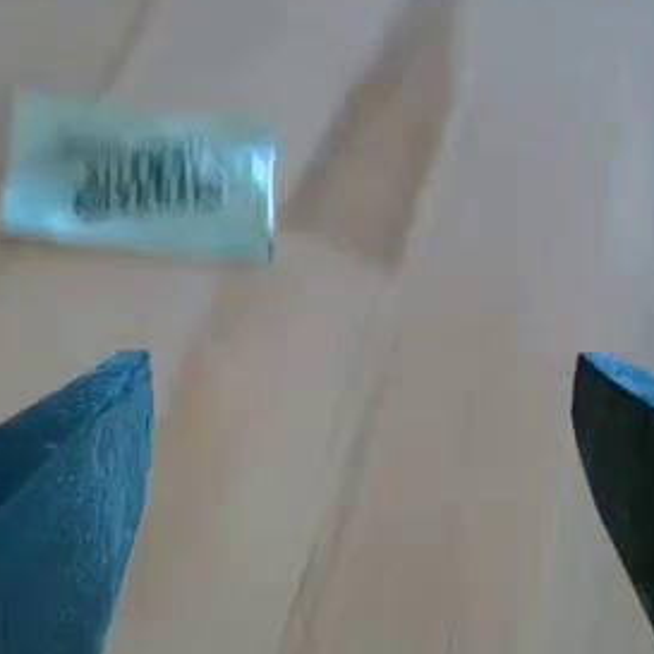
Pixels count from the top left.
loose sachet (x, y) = x=140, y=178
